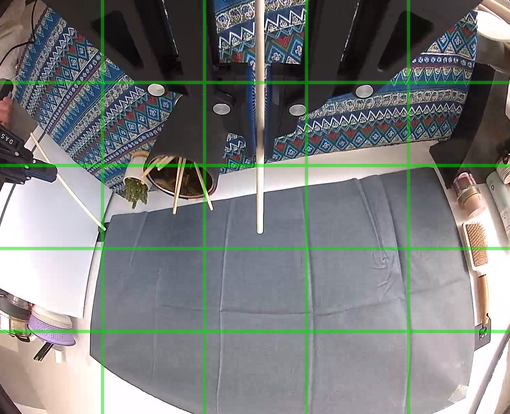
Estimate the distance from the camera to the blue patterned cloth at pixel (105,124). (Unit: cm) 37.4 centimeters.
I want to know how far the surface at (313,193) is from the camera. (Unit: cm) 51.9 centimeters.
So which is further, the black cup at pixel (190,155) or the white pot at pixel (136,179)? The white pot.
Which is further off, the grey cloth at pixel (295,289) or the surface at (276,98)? The grey cloth at pixel (295,289).
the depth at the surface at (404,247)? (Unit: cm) 37.2 centimeters.
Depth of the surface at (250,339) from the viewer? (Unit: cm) 39.5 centimeters.
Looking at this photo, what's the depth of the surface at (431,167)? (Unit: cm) 42.5 centimeters.
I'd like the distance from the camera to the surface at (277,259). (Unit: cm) 46.5 centimeters.
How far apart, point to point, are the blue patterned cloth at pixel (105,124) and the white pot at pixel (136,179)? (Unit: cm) 15.7 centimeters.
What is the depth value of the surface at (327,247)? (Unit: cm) 43.7 centimeters.
